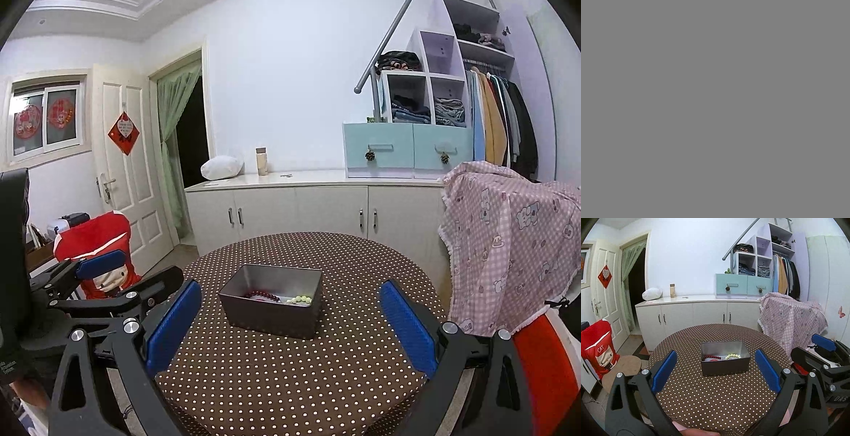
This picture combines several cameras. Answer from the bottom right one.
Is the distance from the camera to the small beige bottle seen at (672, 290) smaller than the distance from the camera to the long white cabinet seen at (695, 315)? No
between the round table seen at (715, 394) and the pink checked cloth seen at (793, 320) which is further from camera The pink checked cloth
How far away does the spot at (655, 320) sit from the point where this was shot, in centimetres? 109.9 cm
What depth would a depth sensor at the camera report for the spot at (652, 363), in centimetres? 30.7 cm
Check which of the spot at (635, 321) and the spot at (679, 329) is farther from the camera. The spot at (635, 321)
